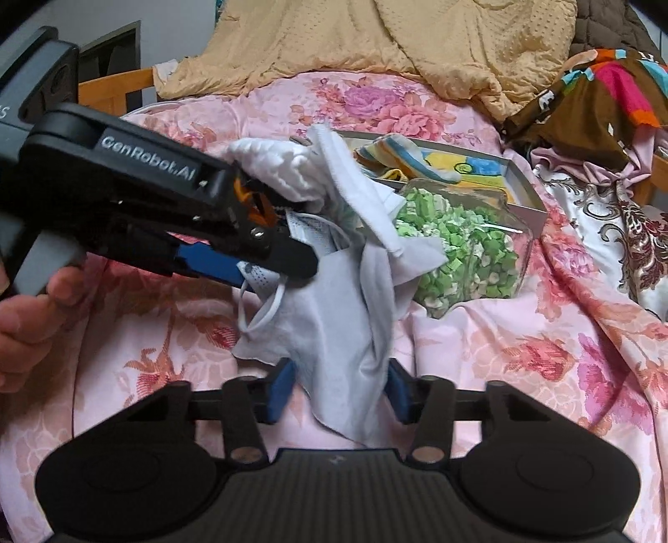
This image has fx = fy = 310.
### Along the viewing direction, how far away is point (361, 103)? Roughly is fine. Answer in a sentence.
The depth at point (361, 103) is 61 centimeters.

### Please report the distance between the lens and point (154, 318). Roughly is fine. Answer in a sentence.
The depth at point (154, 318) is 18 centimeters.

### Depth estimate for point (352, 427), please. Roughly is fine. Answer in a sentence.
Point (352, 427) is at a depth of 14 centimeters.

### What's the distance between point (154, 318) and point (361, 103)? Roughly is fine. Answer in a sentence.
A string stretched from point (154, 318) to point (361, 103) would measure 64 centimeters.

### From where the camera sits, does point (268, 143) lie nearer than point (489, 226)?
yep

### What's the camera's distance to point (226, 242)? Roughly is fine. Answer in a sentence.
The depth at point (226, 242) is 12 centimeters.

